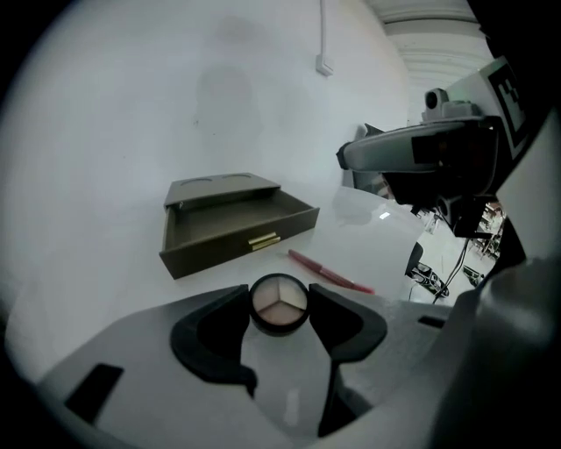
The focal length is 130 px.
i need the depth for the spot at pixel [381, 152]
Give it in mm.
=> approximately 70 millimeters
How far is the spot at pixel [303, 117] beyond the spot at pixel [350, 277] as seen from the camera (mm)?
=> approximately 333 millimeters
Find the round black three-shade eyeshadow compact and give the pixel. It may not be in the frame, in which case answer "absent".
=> [279, 303]
